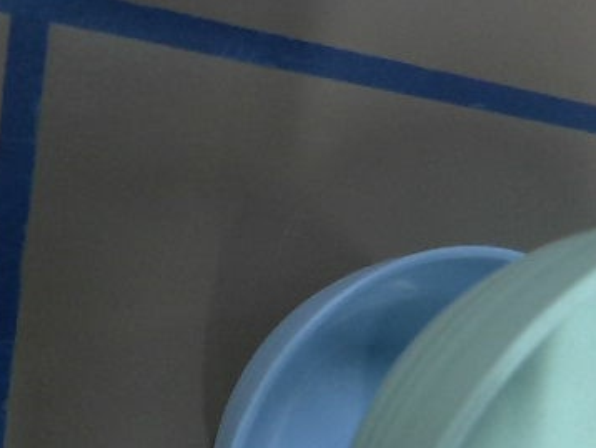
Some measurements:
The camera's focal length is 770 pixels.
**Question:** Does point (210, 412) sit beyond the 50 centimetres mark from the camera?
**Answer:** No

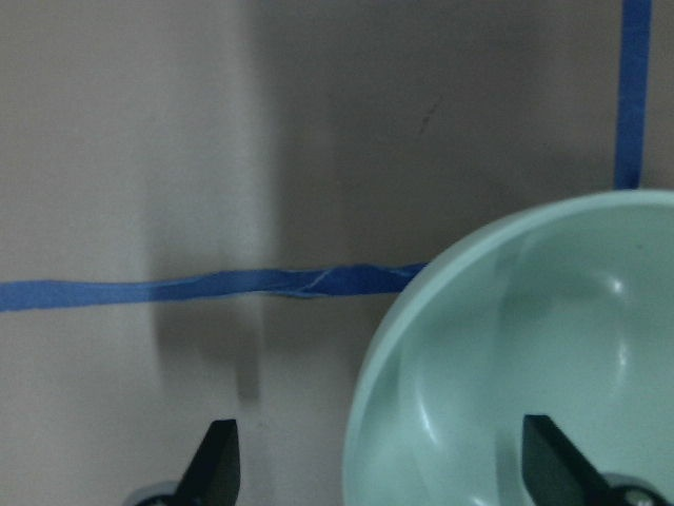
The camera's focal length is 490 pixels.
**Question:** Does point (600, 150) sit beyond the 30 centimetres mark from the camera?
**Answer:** No

